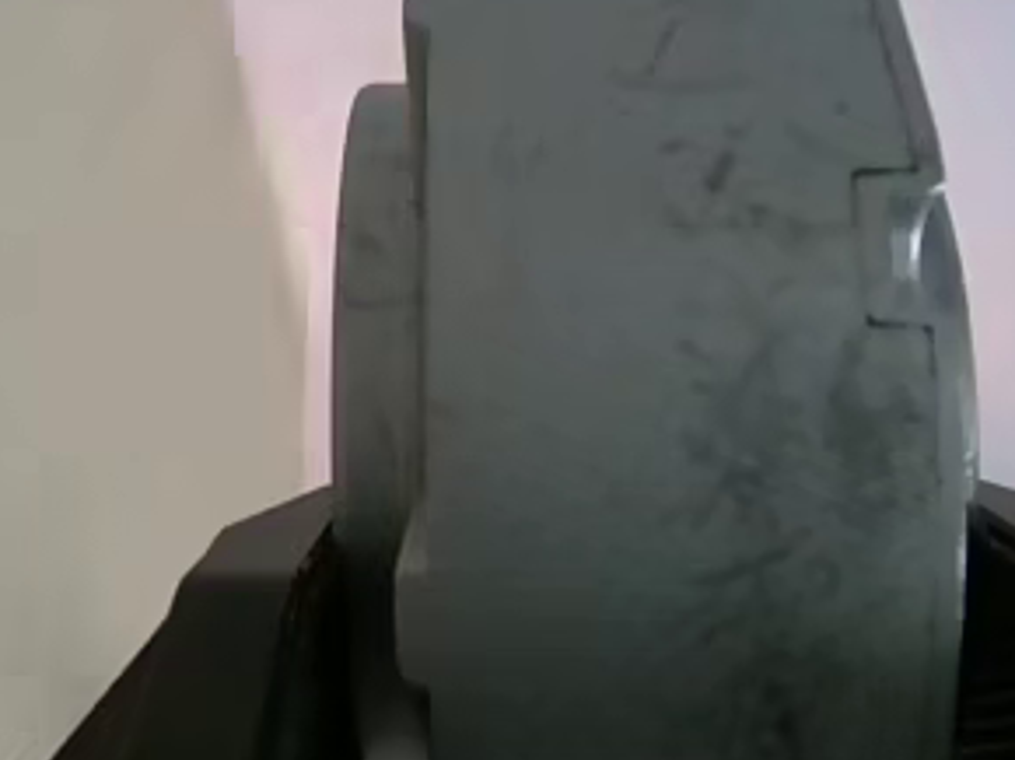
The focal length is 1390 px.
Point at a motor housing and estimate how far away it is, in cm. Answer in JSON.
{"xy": [663, 467], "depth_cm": 7.7}
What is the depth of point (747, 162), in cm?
8.4
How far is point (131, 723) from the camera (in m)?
0.071
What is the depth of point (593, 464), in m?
0.077
